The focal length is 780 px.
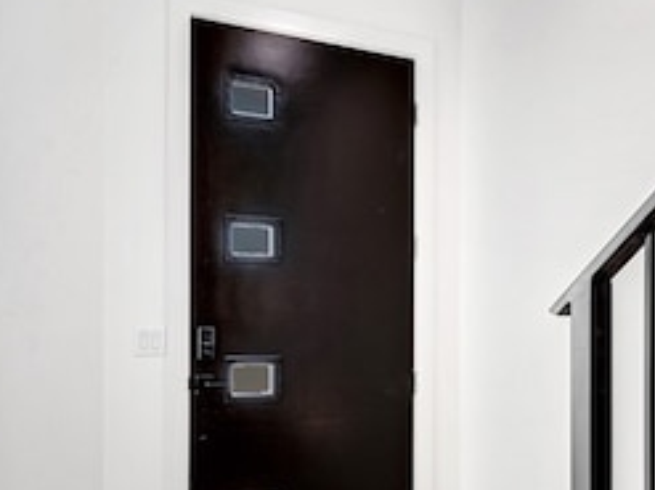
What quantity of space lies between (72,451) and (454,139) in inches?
78.6

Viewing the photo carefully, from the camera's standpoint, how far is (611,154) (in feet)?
8.35

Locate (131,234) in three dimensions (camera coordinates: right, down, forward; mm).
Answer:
(-696, -26, 2788)

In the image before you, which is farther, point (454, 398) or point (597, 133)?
point (454, 398)

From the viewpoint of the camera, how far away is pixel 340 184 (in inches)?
125

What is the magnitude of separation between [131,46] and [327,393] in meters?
1.49

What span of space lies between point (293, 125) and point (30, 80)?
102 centimetres

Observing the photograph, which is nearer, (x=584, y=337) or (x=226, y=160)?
(x=584, y=337)

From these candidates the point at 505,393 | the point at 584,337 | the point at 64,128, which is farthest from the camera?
the point at 505,393

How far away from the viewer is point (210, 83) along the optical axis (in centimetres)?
298

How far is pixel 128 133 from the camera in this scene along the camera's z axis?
2812mm

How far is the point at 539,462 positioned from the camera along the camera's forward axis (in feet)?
9.12

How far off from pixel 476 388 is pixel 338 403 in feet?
1.96

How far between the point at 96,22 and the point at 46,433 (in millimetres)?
1385

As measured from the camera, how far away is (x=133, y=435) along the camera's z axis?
2.72 meters

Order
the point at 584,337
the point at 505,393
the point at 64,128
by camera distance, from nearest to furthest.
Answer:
the point at 584,337
the point at 64,128
the point at 505,393

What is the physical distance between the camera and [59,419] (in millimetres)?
2457

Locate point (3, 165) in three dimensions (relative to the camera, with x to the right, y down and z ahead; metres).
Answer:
(-0.94, -0.22, 2.31)

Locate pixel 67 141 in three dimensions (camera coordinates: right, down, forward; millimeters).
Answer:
(-836, -321, 2561)

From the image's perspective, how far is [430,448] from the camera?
10.6ft

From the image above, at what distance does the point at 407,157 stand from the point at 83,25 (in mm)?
1357

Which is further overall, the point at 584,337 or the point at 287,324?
the point at 287,324

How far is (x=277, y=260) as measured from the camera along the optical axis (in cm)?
304
